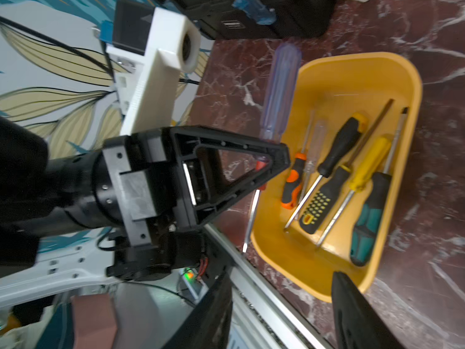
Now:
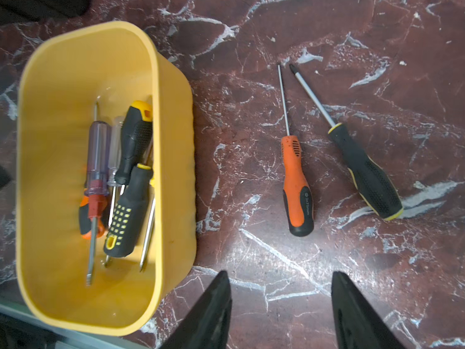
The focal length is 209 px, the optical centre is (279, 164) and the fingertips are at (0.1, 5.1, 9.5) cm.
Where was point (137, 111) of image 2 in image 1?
[356, 122]
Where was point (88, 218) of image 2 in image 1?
[292, 193]
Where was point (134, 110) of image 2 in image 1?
[354, 121]
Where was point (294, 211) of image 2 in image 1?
out of view
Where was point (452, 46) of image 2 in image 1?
out of view
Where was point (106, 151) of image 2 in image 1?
[314, 146]
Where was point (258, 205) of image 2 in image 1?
[463, 248]
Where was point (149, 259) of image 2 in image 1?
[323, 246]
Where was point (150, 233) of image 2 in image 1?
[332, 225]
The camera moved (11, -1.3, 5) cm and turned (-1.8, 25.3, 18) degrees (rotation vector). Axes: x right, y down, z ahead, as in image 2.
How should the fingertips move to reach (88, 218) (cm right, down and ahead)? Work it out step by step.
Same point in image 1: (292, 193)
Lens distortion: small
Without the rotation = (292, 193) rotated by (1.8, -25.3, -18) degrees = (206, 197)
Shift in x = 206 - 88 = 118 px
Pixels from centre = 206 - 279 = -73 px
Depth = (focal length · move right - pixels from centre · move ahead) / shift = (209 · 11 - (-73) · 5) / 118 = (2299 - (-365)) / 118 = 2664 / 118 = 22.6 cm
Right of the camera ≈ -20.7 cm
Down from the camera ≈ 5.5 cm
Offset = (right, down, depth) - fingertips = (-20.7, 5.5, 22.6) - (0.1, 5.1, 9.5) = (-20.8, 0.4, 13.1) cm
Between the fingers? no
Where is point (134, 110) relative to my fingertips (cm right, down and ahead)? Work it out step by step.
Same point in image 1: (354, 121)
Lens distortion: small
Without the rotation = (354, 121) rotated by (1.8, -25.3, -18) degrees = (243, 110)
Shift in x = 243 - 134 = 109 px
Pixels from centre = 243 - 279 = -36 px
Depth = (focal length · move right - pixels from centre · move ahead) / shift = (209 · 11 - (-36) · 5) / 109 = (2299 - (-180)) / 109 = 2479 / 109 = 22.7 cm
Right of the camera ≈ -15.7 cm
Down from the camera ≈ -5.4 cm
Offset = (right, down, depth) - fingertips = (-15.7, -5.4, 22.7) - (0.1, 5.1, 9.5) = (-15.8, -10.5, 13.2) cm
Between the fingers? no
